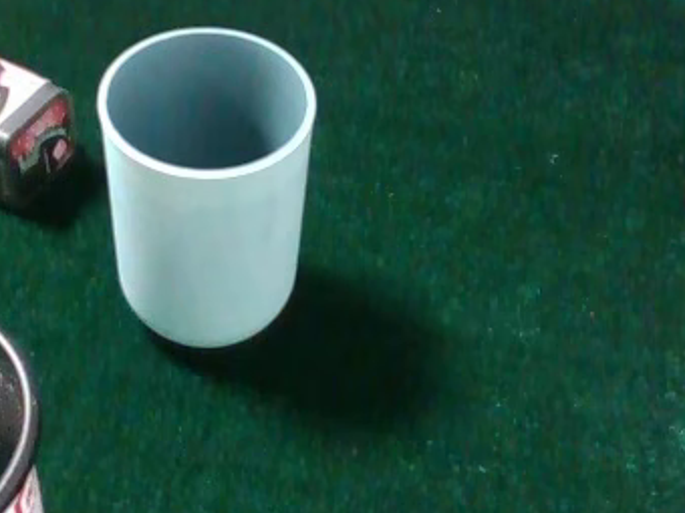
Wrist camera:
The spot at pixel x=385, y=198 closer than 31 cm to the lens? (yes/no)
no
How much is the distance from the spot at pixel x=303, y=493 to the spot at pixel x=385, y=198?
15 cm
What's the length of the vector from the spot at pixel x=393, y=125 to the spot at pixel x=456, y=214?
6 cm
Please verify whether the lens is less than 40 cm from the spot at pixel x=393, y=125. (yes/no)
no
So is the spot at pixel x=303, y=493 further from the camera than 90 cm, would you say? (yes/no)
no
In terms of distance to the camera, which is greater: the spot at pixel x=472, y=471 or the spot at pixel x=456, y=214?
the spot at pixel x=456, y=214
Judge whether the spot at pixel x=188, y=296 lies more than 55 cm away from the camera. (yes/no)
no
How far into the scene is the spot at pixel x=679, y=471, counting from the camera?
44 cm
